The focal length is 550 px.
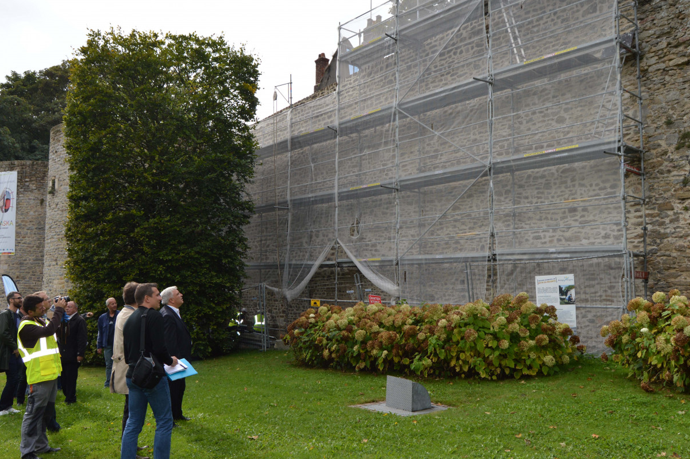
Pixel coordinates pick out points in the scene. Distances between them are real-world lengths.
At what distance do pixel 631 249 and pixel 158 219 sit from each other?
10811 mm

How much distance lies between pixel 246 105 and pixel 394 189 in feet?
18.2

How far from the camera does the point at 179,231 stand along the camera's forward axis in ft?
47.1

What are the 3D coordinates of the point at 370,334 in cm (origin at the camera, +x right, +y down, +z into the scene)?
(45, 186, 963)

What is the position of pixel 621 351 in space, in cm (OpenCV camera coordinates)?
(394, 174, 768)

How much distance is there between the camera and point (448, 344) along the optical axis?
8.49 metres

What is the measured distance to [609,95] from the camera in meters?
10.2

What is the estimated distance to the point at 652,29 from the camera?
10.1 m

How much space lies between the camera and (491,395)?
23.4 ft

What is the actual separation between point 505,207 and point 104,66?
11055 millimetres

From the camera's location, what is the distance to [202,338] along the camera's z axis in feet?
46.1

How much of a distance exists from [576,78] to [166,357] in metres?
9.60

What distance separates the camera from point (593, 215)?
1023 cm

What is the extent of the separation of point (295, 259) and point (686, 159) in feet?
34.0

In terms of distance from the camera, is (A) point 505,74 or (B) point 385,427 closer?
(B) point 385,427

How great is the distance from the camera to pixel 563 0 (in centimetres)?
1126

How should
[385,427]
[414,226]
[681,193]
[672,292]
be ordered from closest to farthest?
[385,427]
[672,292]
[681,193]
[414,226]

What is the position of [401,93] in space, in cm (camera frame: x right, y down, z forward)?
(146, -346, 1396)

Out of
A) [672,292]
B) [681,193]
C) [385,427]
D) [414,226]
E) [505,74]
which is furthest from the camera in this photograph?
[414,226]

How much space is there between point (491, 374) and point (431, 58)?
860 centimetres

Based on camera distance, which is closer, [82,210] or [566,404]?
[566,404]

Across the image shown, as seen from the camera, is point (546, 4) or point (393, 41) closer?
point (546, 4)

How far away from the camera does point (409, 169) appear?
13.6 metres
